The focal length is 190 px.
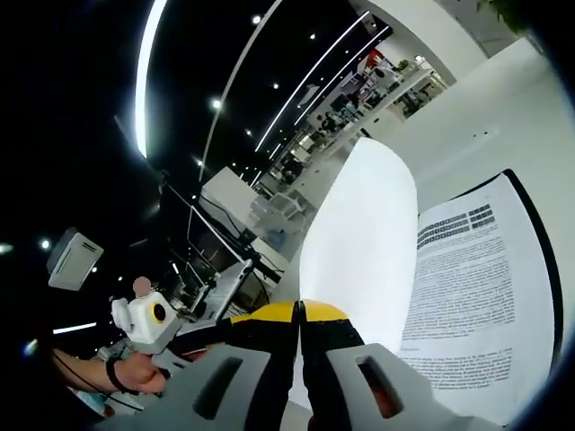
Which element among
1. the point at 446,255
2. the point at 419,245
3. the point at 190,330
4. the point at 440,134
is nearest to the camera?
the point at 446,255

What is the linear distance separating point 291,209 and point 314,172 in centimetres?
96.3

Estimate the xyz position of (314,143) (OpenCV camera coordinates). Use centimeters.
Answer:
(54.9, -209.4, 489.2)

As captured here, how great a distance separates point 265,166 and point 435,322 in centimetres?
551.1

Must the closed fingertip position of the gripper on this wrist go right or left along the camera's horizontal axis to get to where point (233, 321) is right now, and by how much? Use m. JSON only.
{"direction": "left", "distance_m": 0.091}

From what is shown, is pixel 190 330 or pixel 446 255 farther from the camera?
pixel 190 330

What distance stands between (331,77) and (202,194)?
512.1cm

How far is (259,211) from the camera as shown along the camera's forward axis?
4071 mm

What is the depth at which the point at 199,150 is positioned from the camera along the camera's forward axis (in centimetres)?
352.2

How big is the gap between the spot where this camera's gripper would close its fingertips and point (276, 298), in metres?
0.459

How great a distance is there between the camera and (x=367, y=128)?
1986 millimetres

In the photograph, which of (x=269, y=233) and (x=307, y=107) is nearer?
(x=269, y=233)

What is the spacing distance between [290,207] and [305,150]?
2.301 meters

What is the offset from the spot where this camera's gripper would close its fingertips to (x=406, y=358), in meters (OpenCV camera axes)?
(0.110, 0.080, 0.003)

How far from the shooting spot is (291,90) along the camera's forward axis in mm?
4120

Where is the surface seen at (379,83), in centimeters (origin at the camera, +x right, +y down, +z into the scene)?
(192.2, -308.1, 317.4)

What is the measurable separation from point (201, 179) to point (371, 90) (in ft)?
15.797

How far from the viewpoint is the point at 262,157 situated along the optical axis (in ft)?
17.314

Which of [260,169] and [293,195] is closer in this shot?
[293,195]

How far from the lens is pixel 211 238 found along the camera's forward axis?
571 millimetres

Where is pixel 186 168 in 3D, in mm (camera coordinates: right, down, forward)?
(-2404, -1138, 3612)

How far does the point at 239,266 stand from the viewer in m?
0.569

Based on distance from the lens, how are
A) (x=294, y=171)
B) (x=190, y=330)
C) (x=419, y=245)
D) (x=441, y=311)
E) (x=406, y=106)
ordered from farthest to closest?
1. (x=294, y=171)
2. (x=406, y=106)
3. (x=419, y=245)
4. (x=190, y=330)
5. (x=441, y=311)

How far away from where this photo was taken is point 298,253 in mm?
696

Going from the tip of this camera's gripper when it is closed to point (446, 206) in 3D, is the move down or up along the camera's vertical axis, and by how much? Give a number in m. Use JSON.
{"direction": "up", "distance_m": 0.081}

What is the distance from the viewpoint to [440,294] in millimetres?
150

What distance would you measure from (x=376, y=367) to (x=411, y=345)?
15.3 cm
